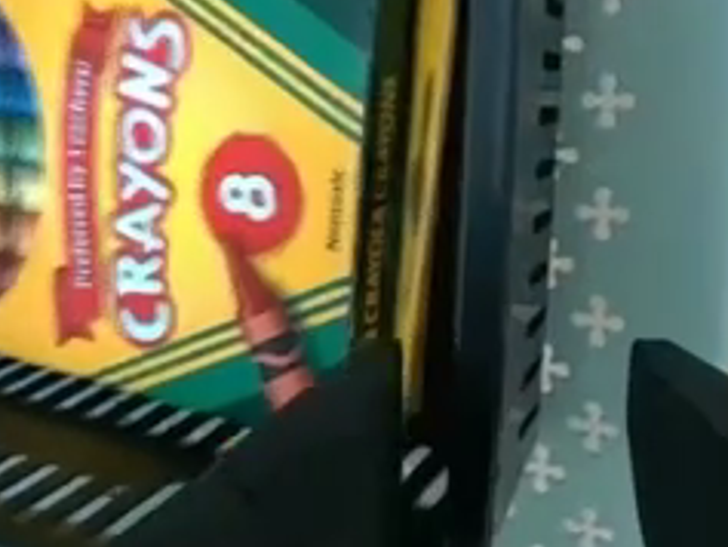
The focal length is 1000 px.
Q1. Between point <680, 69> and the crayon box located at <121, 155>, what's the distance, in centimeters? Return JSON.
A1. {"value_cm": 8}

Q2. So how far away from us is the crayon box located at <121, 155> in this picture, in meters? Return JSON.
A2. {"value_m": 0.16}

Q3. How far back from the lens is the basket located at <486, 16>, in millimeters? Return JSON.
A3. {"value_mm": 91}

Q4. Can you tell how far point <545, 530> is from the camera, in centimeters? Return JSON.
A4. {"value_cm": 15}

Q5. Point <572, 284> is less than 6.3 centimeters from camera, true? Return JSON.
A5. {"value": false}

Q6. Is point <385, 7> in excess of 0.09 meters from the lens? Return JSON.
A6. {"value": true}

